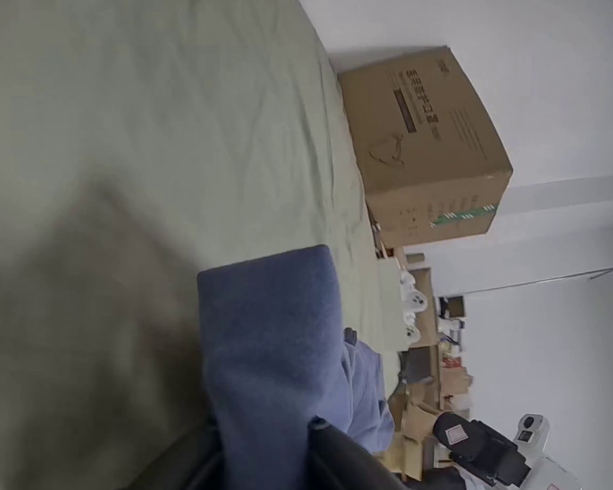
Question: In this image, which is closer: the point at <47, 252> or the point at <276, 57>? Tell me briefly.
Answer: That's the point at <47, 252>.

Question: Tell me how far it is between the point at <405, 116> and the point at <47, 252>. Tell me briefly.
Answer: roughly 109 cm

Question: What's the camera-distance offset of the point at <209, 229> beyond the point at <280, 376>? Tell me briefly.
Answer: It's 9 cm deeper.

Question: Does the point at <307, 170> appear closer to the camera than the point at <435, 215> in this picture? Answer yes or no.
Answer: yes

Question: how far away is the point at <405, 116> from the camera in this shot
Tell me briefly.
Answer: It's about 97 cm away.

Question: Not the pixel distance, the real one: how far is the point at <280, 376> from the point at <307, 170>? Tell me briefly.
Answer: Straight line: 33 cm.

